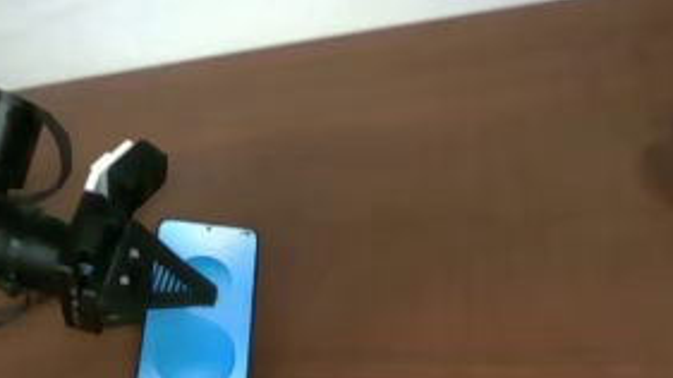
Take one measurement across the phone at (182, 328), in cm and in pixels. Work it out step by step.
Actual size ≈ 7.2 cm
Opposite edges: (144, 324), (249, 336)
Size in the image = √((249 − 144)² + (336 − 324)²) = 106 px
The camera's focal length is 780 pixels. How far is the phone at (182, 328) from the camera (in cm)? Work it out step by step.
Distance = focal length × actual size / size in the image = 780 × 7.2 / 106 = 53.0 cm
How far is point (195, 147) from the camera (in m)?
0.734
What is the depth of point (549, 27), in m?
0.692
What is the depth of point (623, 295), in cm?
49.2
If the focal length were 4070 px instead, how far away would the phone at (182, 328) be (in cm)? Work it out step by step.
Distance = focal length × actual size / size in the image = 4070 × 7.2 / 106 = 276.5 cm
